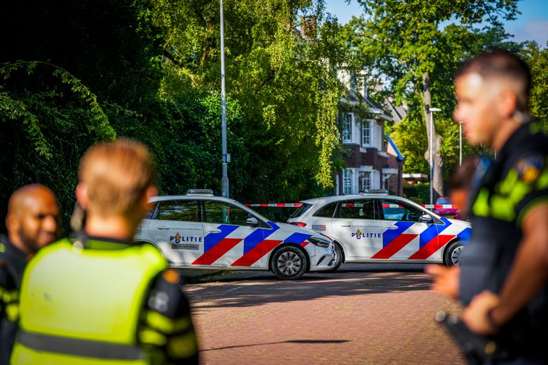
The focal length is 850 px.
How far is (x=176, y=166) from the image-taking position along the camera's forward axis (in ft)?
82.9

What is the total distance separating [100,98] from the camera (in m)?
16.1

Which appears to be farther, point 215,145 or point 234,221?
point 215,145

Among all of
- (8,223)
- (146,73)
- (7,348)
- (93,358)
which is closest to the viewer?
(93,358)

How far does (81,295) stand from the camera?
237 centimetres

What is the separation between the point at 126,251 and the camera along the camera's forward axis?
240 centimetres

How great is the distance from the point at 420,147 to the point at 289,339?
212ft

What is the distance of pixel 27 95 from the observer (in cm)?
1340

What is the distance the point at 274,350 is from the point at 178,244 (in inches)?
291

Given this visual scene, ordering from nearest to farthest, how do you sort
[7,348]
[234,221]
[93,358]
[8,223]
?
1. [93,358]
2. [7,348]
3. [8,223]
4. [234,221]

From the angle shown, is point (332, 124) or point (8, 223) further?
point (332, 124)

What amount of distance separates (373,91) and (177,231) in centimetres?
3505

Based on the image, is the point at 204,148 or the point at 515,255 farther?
the point at 204,148

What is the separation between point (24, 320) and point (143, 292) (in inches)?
17.8

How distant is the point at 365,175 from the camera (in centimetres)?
5871

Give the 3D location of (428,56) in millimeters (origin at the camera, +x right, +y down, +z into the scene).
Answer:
(8077, -6579, 44552)

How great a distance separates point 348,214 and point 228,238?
10.6 ft

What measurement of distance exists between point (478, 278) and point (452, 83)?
48.3m

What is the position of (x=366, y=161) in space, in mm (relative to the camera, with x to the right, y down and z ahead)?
(6270, -1396, 57555)

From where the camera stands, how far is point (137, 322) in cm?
232

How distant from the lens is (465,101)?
9.30 ft

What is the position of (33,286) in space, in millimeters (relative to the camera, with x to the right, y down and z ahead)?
(-705, 305, 2495)

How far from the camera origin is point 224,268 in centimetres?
1566
